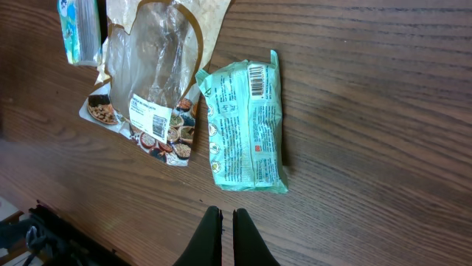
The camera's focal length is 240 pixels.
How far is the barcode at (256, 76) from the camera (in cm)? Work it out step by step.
True size ≈ 2.4 cm
Endpoints: (256, 66), (256, 95)
Apparent size = 95 - 66 = 29 px
Depth = focal length × true size / apparent size = 240 × 2.4 / 29 = 19.9 cm
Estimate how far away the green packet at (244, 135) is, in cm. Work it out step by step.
True size ≈ 11.8 cm
Endpoints: (236, 62), (250, 190)
Apparent size = √((250 - 236)² + (190 - 62)²) = 129 px
Depth = focal length × true size / apparent size = 240 × 11.8 / 129 = 22.0 cm
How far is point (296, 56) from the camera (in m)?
0.203
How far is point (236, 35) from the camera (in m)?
0.219
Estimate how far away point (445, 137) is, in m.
0.174
